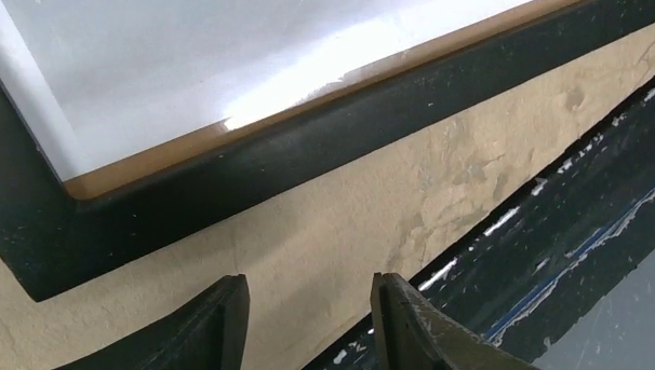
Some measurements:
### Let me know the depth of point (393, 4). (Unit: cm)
It's 15.6 centimetres away.

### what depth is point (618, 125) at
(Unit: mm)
Maybe 243 millimetres.

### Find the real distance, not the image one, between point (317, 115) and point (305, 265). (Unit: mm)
Straight line: 62 millimetres.

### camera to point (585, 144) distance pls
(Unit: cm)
About 23.9 centimetres from the camera.

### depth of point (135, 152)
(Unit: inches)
Roughly 5.1 inches.

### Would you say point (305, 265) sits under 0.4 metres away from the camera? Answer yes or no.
yes

